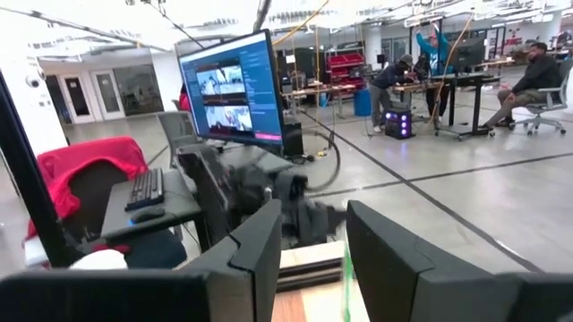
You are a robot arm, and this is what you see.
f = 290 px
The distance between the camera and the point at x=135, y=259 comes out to 1.5 m.
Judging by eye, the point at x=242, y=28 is 5.1 m from the camera.
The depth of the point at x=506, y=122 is 4.7 m.
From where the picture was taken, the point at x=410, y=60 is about 4.9 m away.
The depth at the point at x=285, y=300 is 0.7 m.
